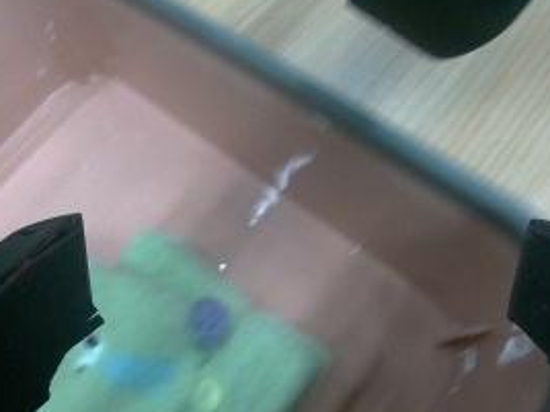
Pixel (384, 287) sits 19.1 cm from the camera.
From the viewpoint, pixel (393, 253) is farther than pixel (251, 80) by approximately 3.5 cm.
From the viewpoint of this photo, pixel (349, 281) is 19.4 cm away.
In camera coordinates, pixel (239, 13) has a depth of 26.2 cm.
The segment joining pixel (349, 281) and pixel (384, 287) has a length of 1.5 cm.
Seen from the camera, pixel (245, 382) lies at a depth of 14.7 cm.
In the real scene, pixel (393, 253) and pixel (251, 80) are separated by 8.9 cm, point to point.
